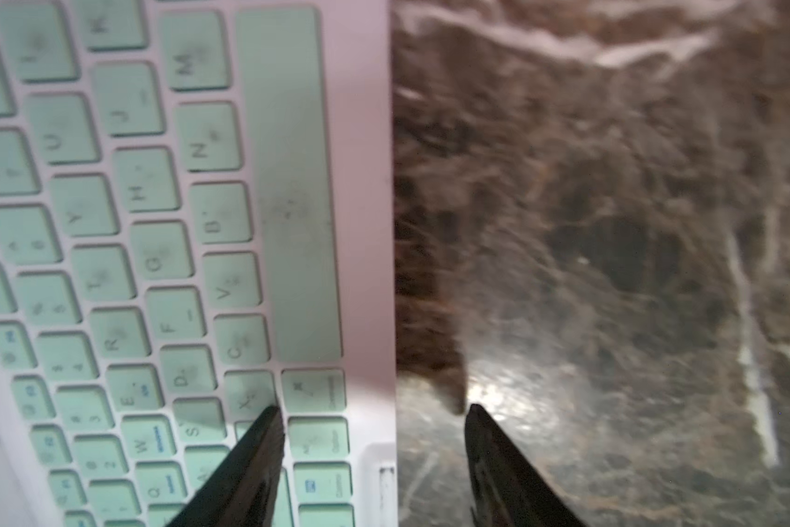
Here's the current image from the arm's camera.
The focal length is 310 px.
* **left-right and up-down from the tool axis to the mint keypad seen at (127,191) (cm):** 6 to the left; 6 up
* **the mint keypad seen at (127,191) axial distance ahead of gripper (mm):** 13
